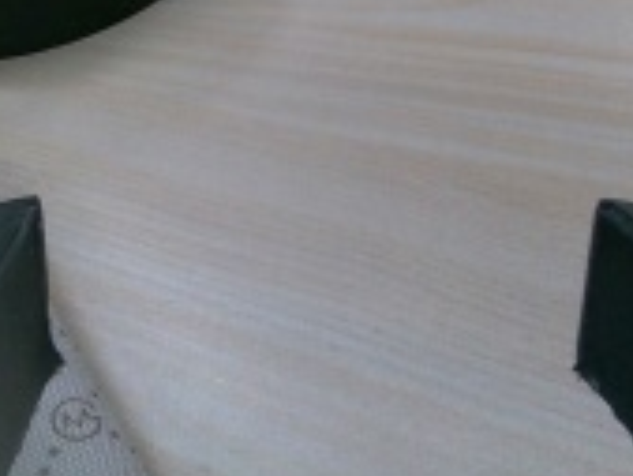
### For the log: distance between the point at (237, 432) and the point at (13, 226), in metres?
around 0.081 metres

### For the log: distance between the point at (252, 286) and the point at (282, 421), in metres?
around 0.030 metres

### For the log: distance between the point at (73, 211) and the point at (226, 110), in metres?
around 0.045 metres

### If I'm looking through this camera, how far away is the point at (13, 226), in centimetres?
around 9.0 centimetres

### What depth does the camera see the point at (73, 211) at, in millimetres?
around 190 millimetres

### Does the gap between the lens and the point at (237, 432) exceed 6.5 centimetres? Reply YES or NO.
YES

